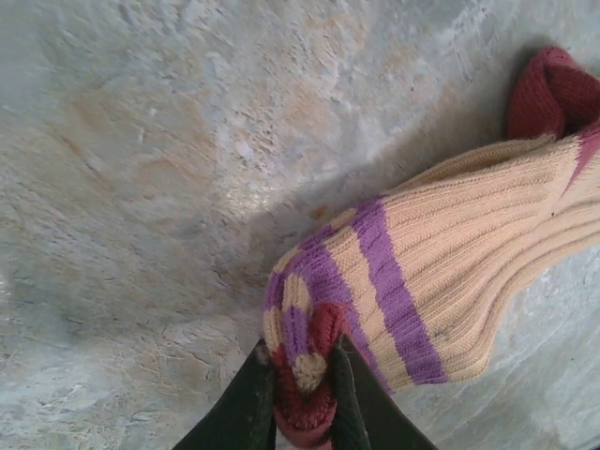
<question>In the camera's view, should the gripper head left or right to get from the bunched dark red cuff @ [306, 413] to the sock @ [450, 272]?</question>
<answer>right</answer>
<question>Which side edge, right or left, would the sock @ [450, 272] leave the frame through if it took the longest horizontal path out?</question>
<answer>left</answer>
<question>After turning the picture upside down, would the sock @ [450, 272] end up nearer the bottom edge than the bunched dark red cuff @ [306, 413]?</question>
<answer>yes</answer>
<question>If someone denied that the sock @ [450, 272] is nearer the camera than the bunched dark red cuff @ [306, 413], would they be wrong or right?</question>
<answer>right</answer>
